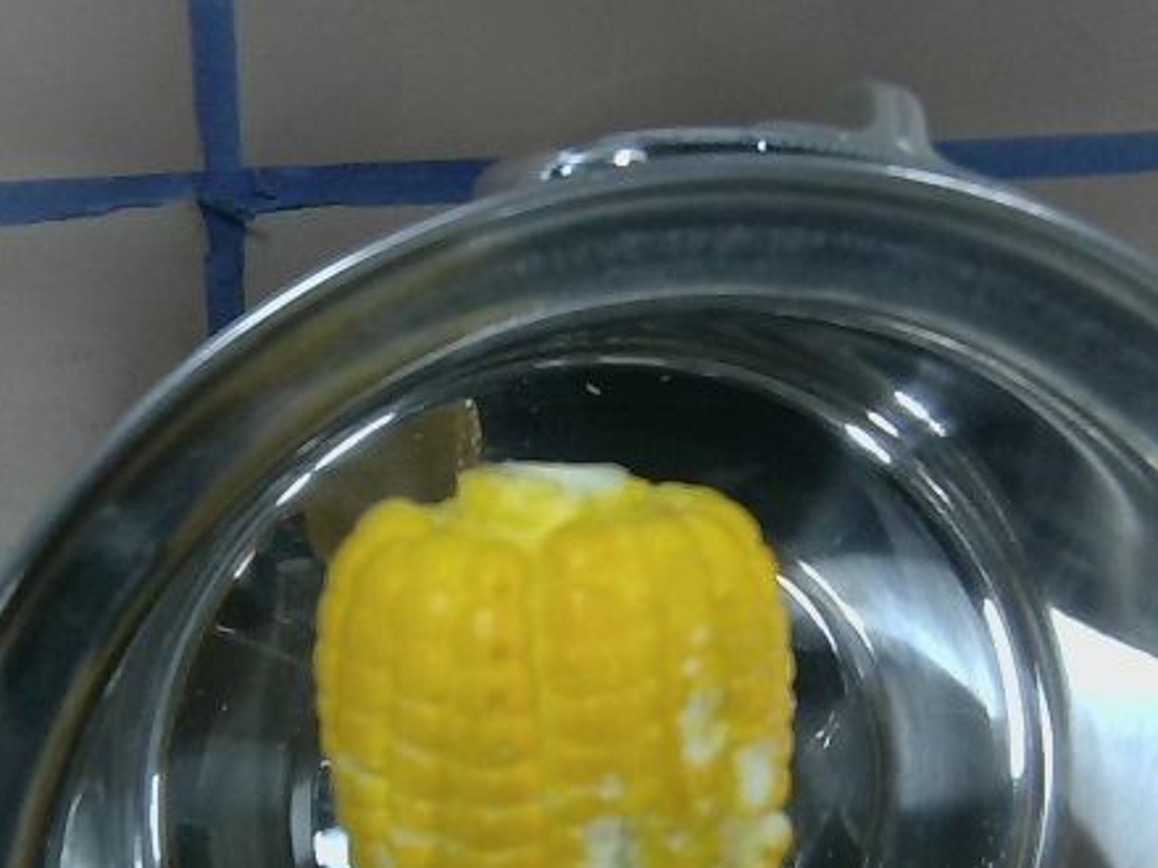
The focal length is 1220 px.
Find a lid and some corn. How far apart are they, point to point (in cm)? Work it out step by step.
Lid: pixel (898, 419), depth ≈ 23.7 cm
Corn: pixel (553, 648), depth ≈ 11.5 cm
Difference in the image plane ≈ 8.5 cm
Depth difference = 23.7 − 11.5 = 12.2 cm
Total distance = √(difference in the image plane² + depth difference²) = √(8.5² + 12.2²) = 14.9 cm
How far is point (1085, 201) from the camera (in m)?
0.299
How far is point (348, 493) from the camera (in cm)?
20.0
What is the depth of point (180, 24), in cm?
27.4
